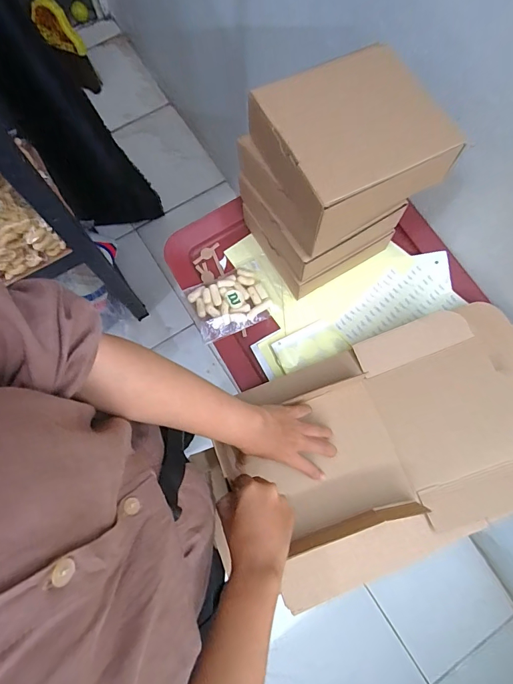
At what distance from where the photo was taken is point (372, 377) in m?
0.51

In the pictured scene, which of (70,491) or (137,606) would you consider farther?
(137,606)

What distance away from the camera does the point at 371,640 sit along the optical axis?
1106 mm

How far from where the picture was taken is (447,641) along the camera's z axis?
112.0 centimetres

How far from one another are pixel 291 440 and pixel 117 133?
1.58m

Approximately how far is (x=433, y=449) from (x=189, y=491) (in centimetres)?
31.7

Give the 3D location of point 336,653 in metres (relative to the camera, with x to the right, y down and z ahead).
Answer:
(0.238, 0.922, 1.125)

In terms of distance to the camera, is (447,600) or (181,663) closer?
(181,663)

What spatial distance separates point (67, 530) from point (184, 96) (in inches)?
70.18

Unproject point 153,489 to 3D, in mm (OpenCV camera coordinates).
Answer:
(-76, 109, 279)

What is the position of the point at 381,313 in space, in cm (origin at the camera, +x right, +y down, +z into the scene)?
(18.4, -4.2, 56.2)

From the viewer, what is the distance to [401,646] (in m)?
1.07

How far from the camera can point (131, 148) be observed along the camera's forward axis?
5.077ft

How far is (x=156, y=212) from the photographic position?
1.36 m

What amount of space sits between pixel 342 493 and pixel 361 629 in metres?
0.95

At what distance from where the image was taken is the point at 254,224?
1.824 ft

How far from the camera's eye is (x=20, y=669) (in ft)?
0.47

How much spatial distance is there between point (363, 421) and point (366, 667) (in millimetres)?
1011

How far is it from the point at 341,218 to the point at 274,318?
0.633 ft

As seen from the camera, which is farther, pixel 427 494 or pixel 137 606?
pixel 427 494

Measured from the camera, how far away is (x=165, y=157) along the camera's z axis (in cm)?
156.7

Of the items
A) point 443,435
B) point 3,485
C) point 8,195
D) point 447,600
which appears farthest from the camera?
point 447,600

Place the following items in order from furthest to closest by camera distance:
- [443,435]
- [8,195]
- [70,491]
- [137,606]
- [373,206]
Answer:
1. [8,195]
2. [443,435]
3. [373,206]
4. [137,606]
5. [70,491]
